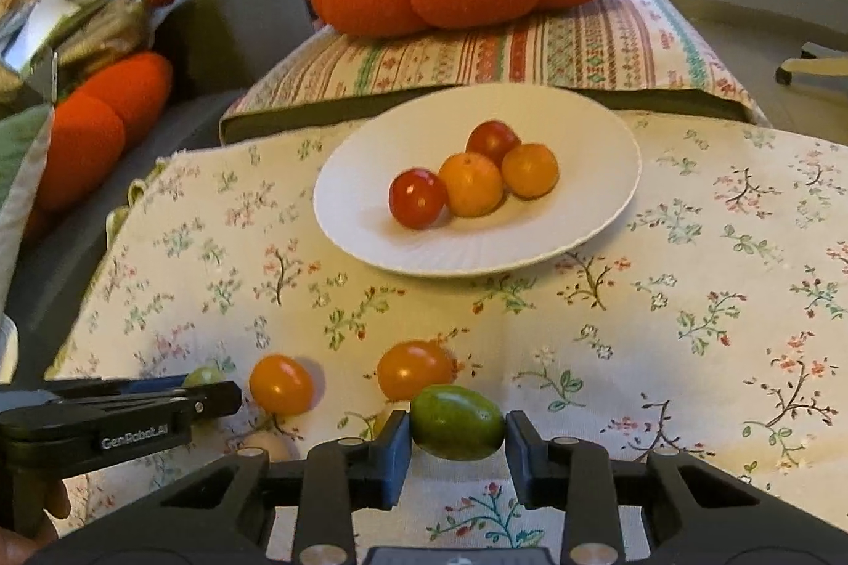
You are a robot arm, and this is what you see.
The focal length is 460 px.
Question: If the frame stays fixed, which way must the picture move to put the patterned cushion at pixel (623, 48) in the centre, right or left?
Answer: left

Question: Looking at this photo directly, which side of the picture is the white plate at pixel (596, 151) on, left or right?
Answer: right

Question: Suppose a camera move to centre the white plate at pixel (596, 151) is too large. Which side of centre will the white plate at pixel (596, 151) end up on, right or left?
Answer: left

